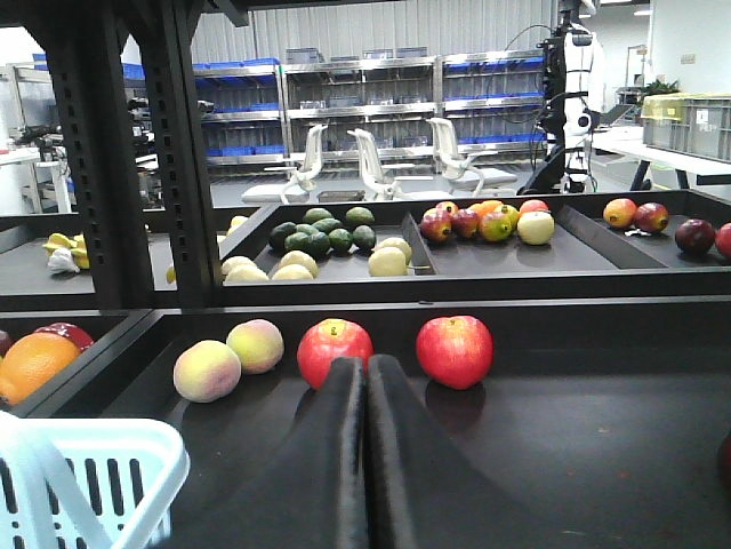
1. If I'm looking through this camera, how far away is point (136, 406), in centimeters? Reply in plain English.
Measured from the camera, point (136, 406) is 71.3 centimeters away.
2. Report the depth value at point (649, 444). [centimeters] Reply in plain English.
Point (649, 444) sits 59.4 centimeters from the camera.
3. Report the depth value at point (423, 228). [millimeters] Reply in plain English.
Point (423, 228) appears at a camera distance of 1391 millimeters.
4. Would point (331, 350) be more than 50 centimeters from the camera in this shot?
Yes
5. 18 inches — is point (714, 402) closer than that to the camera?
No
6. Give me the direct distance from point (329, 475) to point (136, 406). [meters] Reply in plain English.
The segment joining point (329, 475) and point (136, 406) has a length of 0.715 meters.
